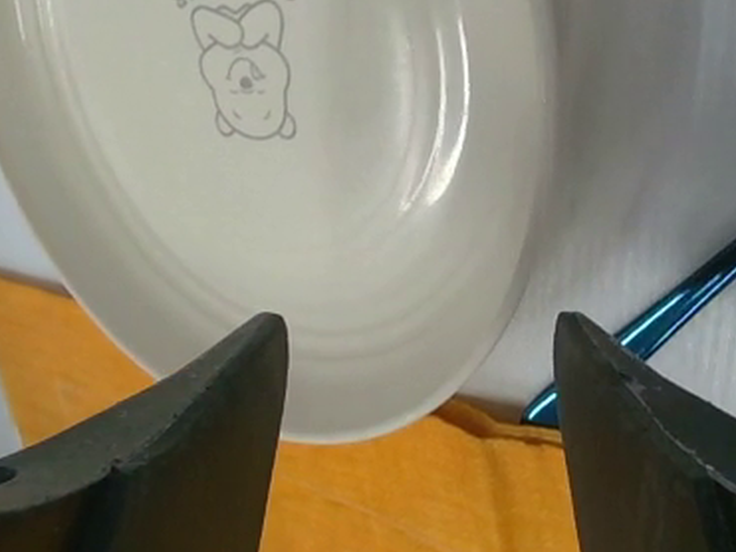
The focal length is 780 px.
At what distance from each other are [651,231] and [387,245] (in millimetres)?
69

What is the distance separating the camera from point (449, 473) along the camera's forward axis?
0.706 feet

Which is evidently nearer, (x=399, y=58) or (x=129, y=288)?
(x=399, y=58)

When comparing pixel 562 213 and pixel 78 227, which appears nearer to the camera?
pixel 562 213

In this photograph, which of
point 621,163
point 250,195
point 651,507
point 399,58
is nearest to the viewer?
point 651,507

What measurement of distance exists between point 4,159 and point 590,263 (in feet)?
0.62

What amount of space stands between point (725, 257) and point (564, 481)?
7.4cm

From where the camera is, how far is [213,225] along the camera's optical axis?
236mm

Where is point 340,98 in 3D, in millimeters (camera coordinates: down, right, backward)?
(-43, -7, -188)

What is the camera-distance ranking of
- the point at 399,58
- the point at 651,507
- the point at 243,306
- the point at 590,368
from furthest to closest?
the point at 243,306 → the point at 399,58 → the point at 590,368 → the point at 651,507

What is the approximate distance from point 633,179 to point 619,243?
0.048 ft

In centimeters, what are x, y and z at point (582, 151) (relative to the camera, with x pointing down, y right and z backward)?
(-2.5, 4.4, -15.5)

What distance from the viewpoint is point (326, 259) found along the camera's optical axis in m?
0.21

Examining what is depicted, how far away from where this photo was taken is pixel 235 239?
233mm

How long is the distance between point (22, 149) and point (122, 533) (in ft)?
0.70

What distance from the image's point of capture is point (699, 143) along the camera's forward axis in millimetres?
140

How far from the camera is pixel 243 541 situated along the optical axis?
0.383 feet

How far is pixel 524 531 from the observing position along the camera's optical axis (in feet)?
0.68

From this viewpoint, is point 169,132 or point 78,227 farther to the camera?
point 78,227

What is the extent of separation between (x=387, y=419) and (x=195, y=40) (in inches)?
4.42

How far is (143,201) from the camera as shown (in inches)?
9.85

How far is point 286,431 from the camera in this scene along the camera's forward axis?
214mm

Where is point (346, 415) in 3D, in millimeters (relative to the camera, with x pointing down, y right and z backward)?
(35, -5, -203)
